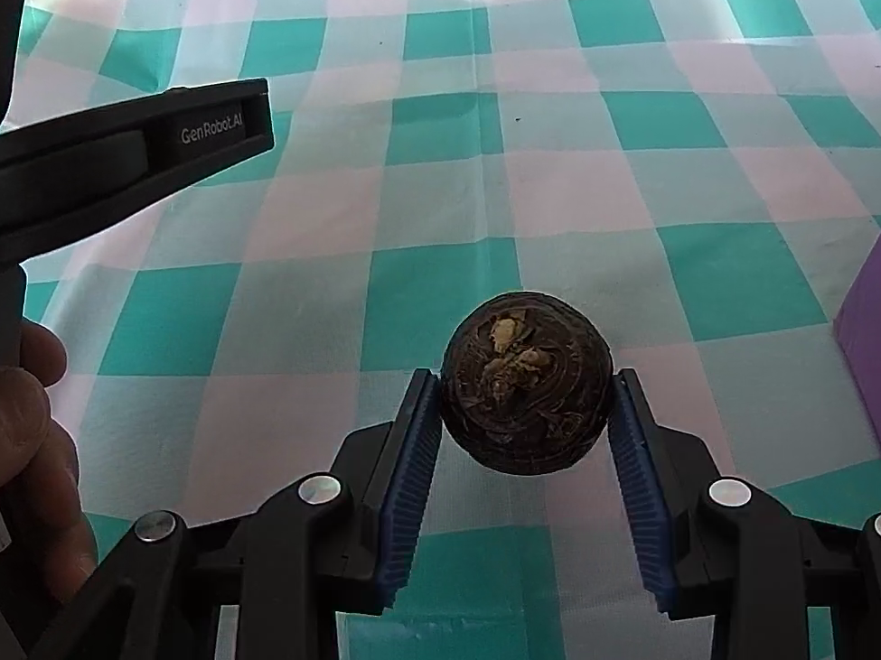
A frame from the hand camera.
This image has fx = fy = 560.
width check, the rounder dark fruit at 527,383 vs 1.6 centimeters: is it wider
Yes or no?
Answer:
yes
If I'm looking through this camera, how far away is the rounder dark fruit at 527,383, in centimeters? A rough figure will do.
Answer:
Roughly 11 centimeters.
